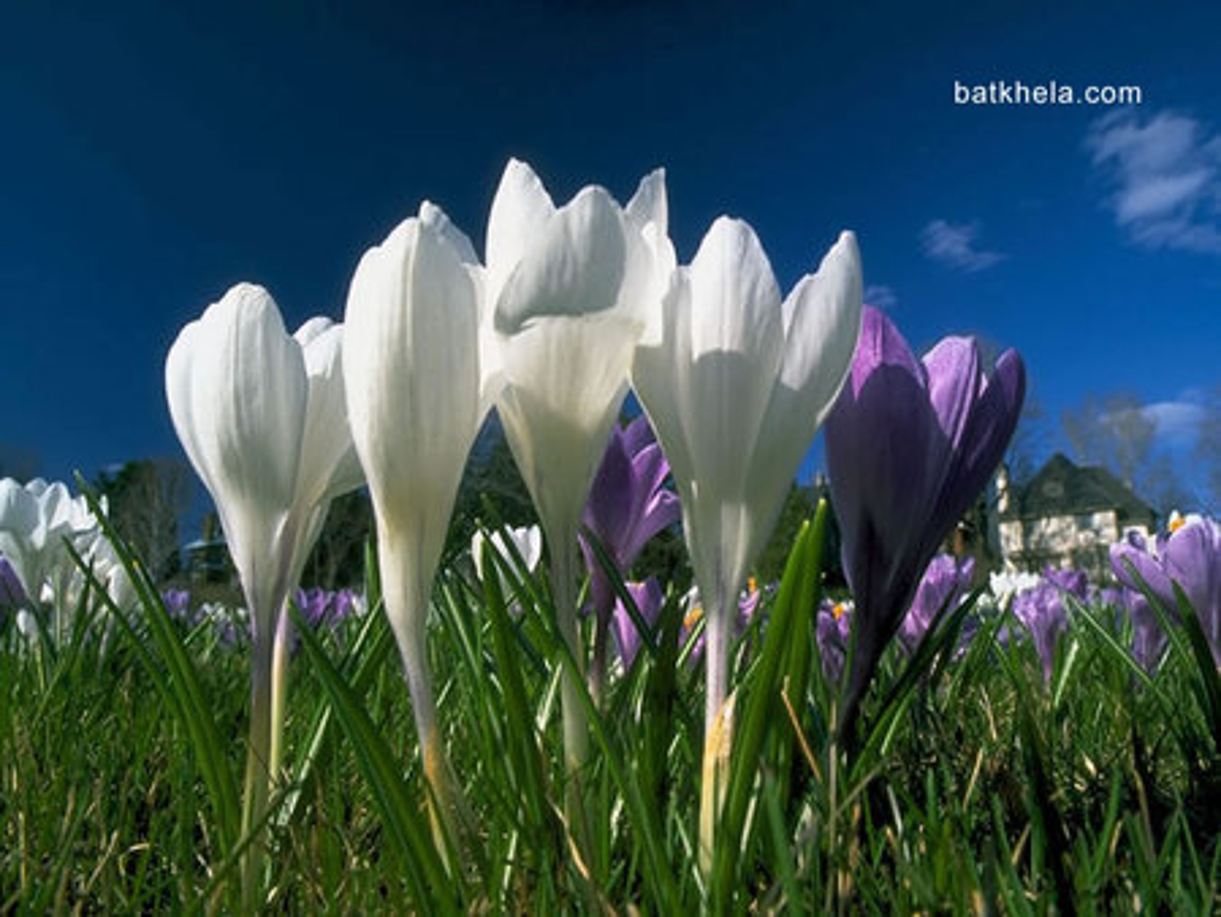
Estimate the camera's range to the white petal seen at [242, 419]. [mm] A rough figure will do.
302

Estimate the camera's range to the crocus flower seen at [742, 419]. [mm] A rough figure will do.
285

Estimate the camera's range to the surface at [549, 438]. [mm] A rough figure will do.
293

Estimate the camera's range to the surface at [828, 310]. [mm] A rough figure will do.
285

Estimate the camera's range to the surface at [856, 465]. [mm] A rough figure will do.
305

